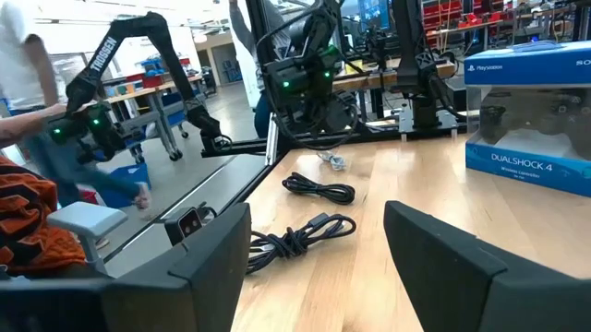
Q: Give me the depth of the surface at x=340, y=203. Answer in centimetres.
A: That's 48.2 centimetres.
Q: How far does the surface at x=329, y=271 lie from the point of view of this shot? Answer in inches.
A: Estimated at 13.5 inches.
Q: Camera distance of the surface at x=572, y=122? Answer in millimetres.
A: It's roughly 386 millimetres from the lens.
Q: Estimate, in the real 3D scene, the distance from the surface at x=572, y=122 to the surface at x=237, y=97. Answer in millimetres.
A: Estimated: 5084 millimetres.
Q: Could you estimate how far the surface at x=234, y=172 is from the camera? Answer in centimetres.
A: Around 334.7 centimetres.
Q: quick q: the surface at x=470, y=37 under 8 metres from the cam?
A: Yes.
